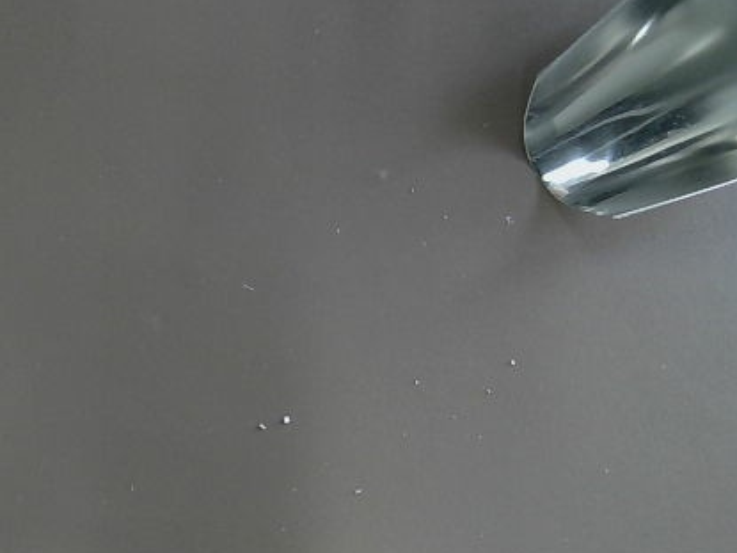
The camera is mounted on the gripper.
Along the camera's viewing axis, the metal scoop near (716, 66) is 336 millimeters out.
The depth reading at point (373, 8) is 372 millimeters.
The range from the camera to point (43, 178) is 366 millimeters.
